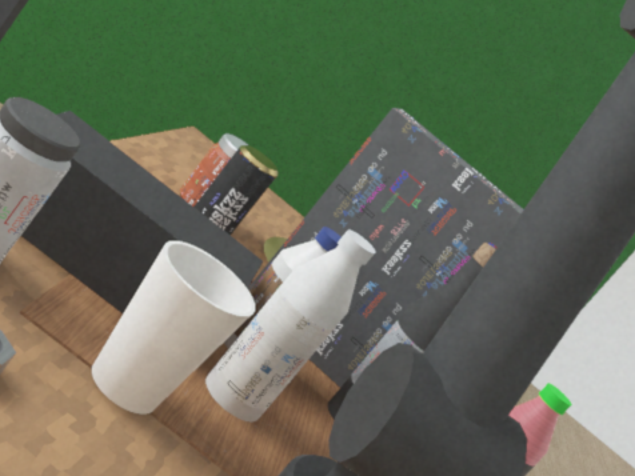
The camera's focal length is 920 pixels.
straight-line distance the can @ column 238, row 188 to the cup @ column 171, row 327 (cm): 35.5
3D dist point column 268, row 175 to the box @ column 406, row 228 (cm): 16.1
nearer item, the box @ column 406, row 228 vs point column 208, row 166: box @ column 406, row 228
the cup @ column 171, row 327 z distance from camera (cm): 66.9
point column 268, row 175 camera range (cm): 100.5
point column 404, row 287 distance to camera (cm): 98.1
